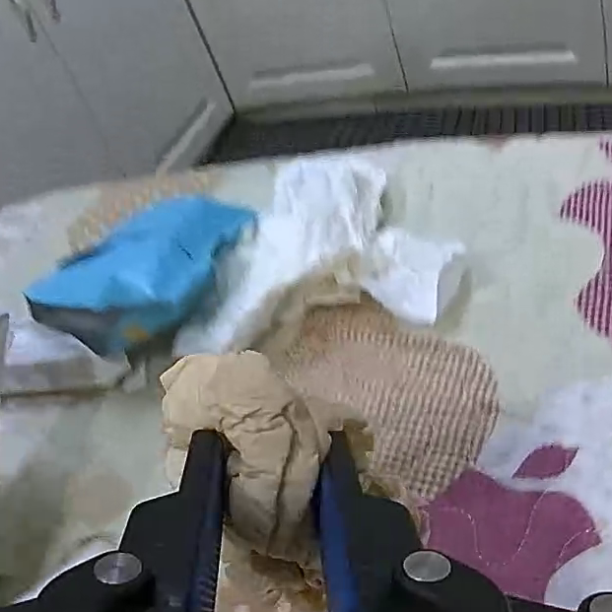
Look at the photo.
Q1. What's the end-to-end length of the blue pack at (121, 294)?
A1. about 9.9cm

